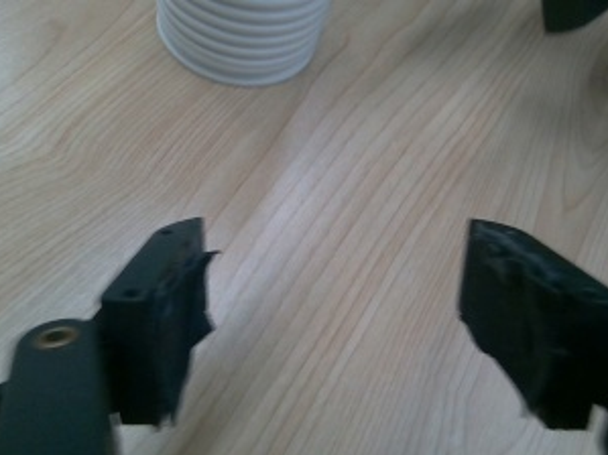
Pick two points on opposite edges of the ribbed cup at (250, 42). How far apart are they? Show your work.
Physical span ≈ 6.4 cm
Edge pixels: (163, 42), (316, 42)
Apparent span = 316 - 163 = 153 px
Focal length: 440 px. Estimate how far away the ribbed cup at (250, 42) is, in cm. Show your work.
Distance = focal length * physical span / apparent span = 440 * 6.4 / 153 = 18.4 cm
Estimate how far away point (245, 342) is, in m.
0.14
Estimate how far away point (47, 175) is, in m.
0.15
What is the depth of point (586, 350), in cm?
6.9
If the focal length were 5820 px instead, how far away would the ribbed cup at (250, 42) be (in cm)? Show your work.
Distance = focal length * physical span / apparent span = 5820 * 6.4 / 153 = 243.5 cm
